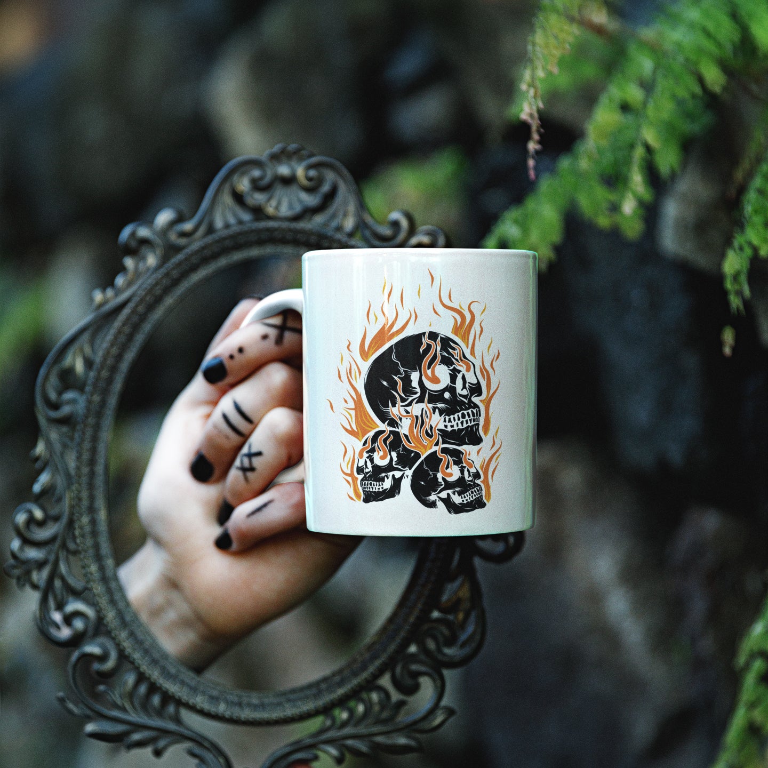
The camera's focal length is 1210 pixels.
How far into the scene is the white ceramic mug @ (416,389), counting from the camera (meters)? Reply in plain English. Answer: From where the picture was taken, the white ceramic mug @ (416,389) is about 0.396 meters away.
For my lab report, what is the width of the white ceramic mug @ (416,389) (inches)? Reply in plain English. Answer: To fit around the white ceramic mug @ (416,389), the fingers should spread 3.0 inches.
